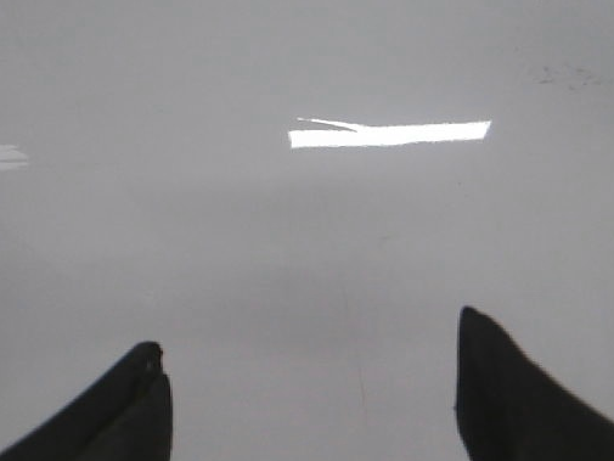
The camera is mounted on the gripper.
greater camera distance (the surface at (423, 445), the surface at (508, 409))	the surface at (423, 445)
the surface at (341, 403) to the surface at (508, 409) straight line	28.5 cm
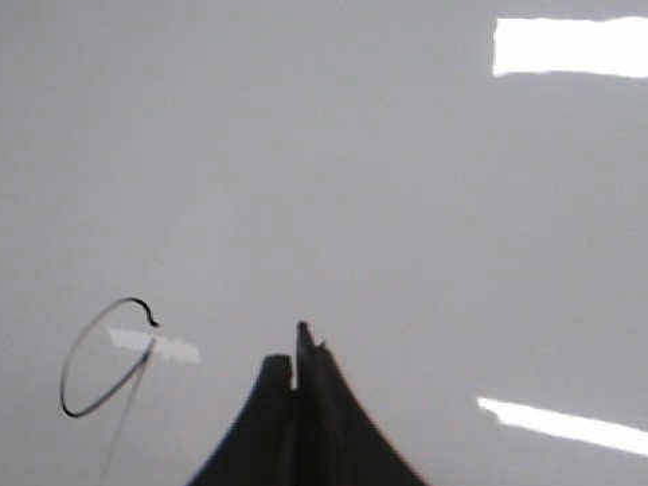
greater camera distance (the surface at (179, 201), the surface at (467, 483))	the surface at (179, 201)
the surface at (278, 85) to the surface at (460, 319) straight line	22.3 cm
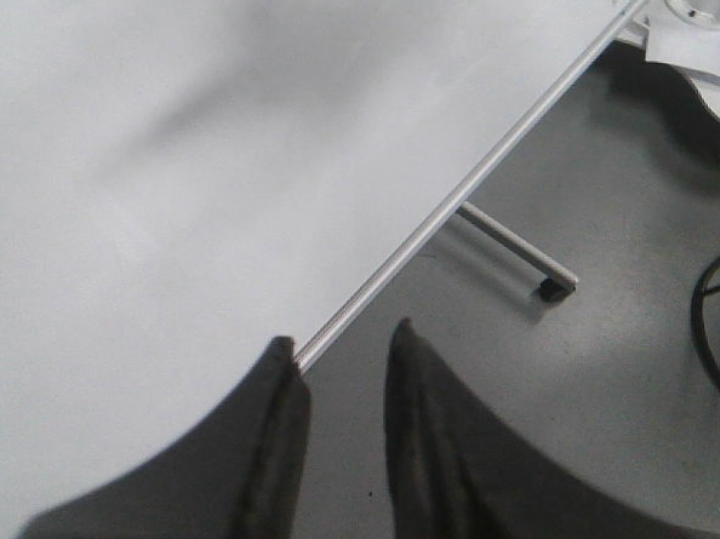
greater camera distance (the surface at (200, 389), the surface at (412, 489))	the surface at (200, 389)
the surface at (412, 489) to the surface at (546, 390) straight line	120.8 cm
